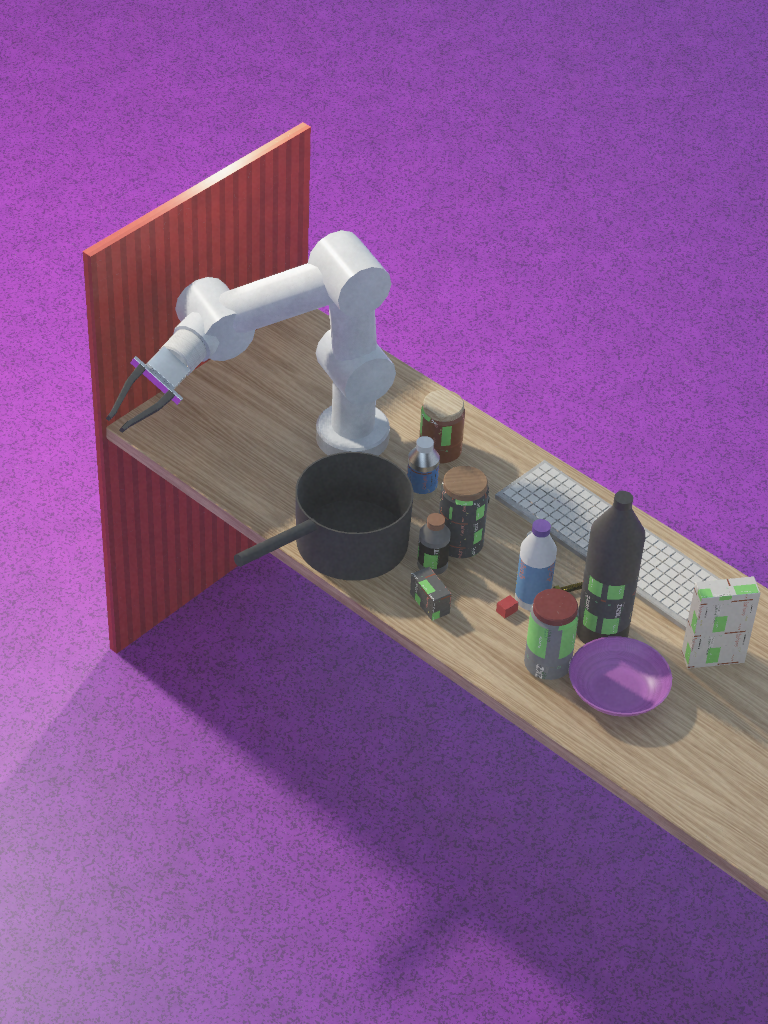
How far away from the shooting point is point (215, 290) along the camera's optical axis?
3840 mm

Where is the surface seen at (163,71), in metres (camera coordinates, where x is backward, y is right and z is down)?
(-5.908, -0.585, -1.169)

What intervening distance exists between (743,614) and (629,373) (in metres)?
1.600

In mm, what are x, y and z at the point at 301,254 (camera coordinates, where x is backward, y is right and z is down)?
(-4217, -156, -488)

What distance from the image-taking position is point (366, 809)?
418.8 centimetres

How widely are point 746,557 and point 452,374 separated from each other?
0.827 m

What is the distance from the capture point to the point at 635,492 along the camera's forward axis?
15.852ft

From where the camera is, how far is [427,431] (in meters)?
3.940

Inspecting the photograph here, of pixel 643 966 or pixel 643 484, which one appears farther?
pixel 643 484

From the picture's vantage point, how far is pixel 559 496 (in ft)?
12.858

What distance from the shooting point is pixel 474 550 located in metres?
3.809

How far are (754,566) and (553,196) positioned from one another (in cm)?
132.4

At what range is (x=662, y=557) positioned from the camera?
381.8 centimetres

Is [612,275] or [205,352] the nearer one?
[205,352]

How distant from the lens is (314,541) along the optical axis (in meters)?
3.739

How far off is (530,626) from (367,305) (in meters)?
0.614

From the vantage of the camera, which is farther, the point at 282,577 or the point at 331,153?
the point at 331,153
